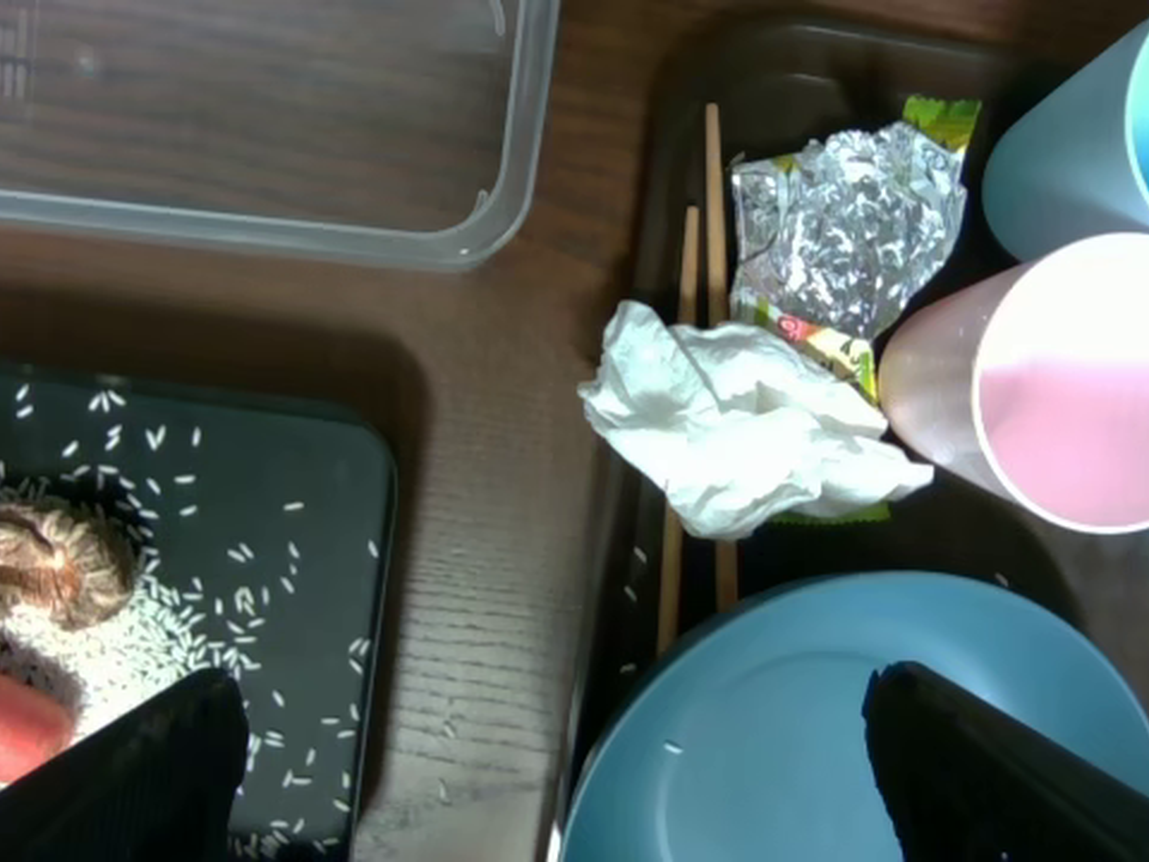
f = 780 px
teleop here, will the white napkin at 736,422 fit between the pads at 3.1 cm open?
No.

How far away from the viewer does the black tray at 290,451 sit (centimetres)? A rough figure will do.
Approximately 28 cm.

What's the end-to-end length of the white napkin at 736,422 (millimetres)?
Approximately 99 mm.

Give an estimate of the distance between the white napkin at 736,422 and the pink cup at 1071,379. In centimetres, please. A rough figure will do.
Approximately 11 cm.

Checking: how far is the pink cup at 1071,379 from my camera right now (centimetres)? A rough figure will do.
Approximately 25 cm.

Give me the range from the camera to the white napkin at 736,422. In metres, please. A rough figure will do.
Approximately 0.25 m.

